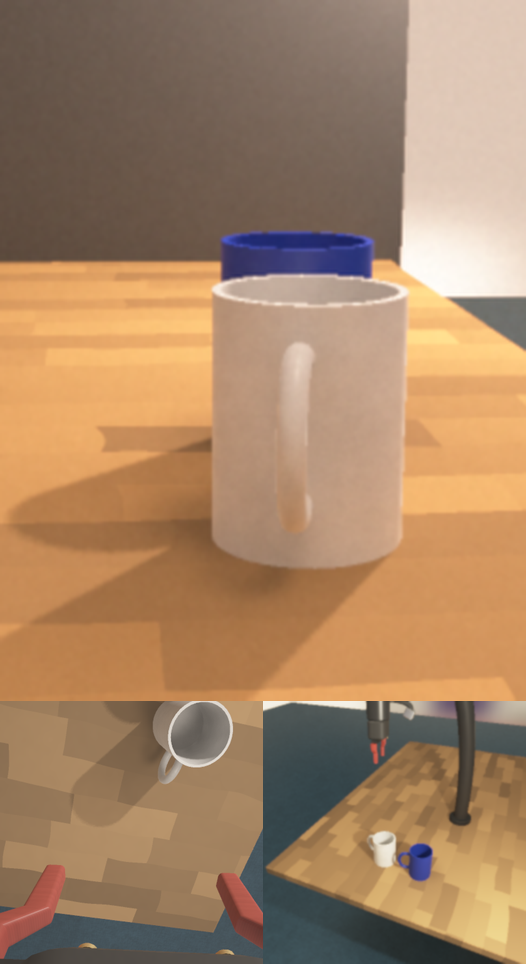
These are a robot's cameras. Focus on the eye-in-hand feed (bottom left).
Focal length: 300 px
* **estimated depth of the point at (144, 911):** 0.563 m
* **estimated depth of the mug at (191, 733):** 0.428 m
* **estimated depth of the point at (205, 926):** 0.596 m
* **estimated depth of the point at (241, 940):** 1.554 m
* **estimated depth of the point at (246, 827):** 0.510 m
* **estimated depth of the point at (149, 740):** 0.430 m
